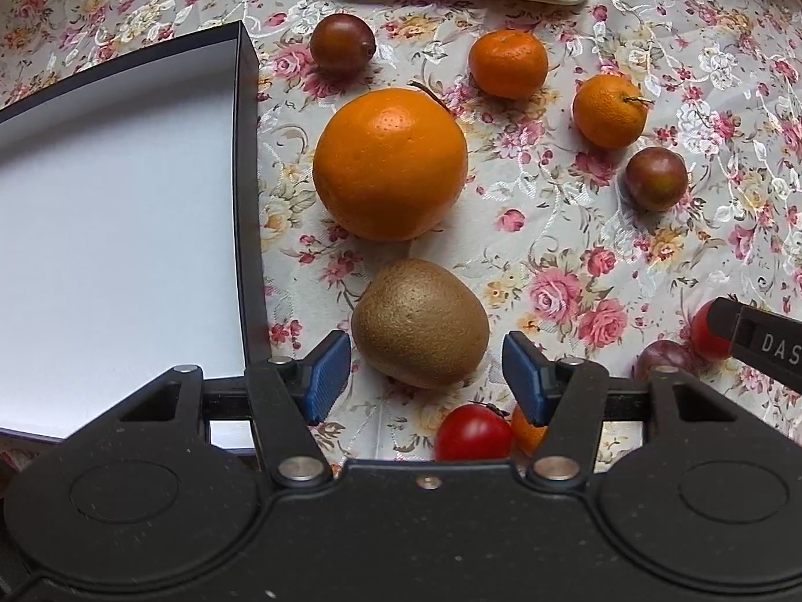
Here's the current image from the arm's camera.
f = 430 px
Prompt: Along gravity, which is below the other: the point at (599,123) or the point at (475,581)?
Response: The point at (599,123).

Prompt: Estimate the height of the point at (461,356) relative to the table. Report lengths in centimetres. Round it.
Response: 4 centimetres.

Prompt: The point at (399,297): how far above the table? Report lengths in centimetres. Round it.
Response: 4 centimetres.

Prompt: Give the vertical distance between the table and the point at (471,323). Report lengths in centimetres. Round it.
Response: 3 centimetres.

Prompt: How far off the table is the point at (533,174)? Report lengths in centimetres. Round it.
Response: 0 centimetres.

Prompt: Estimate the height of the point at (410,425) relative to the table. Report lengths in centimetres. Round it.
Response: 0 centimetres.

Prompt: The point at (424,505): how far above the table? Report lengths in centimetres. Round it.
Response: 15 centimetres.

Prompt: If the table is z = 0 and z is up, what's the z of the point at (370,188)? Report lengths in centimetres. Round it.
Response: 5 centimetres.

